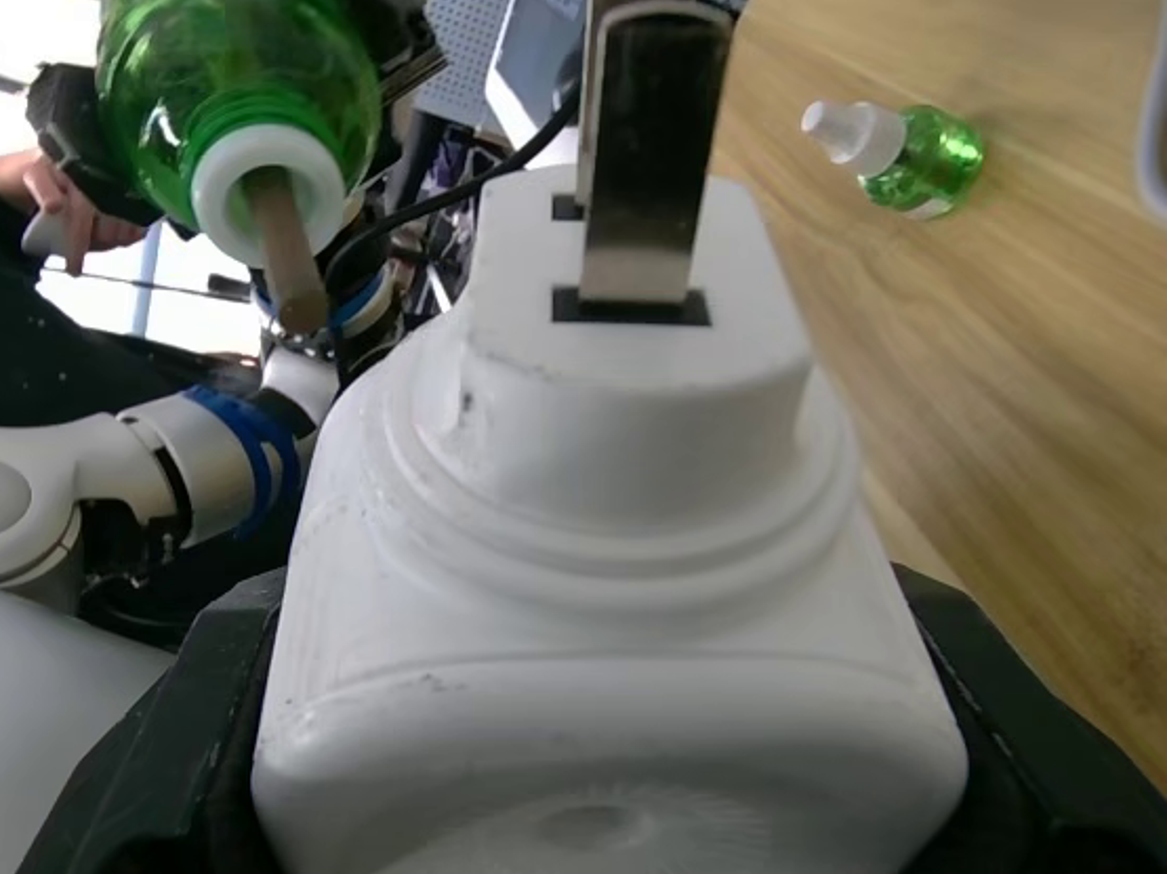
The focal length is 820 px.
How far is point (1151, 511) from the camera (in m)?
0.278
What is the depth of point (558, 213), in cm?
7.1
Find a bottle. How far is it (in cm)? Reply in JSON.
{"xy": [917, 156], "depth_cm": 36.6}
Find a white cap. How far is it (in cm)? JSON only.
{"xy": [861, 135], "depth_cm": 36.4}
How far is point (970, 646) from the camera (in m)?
0.070
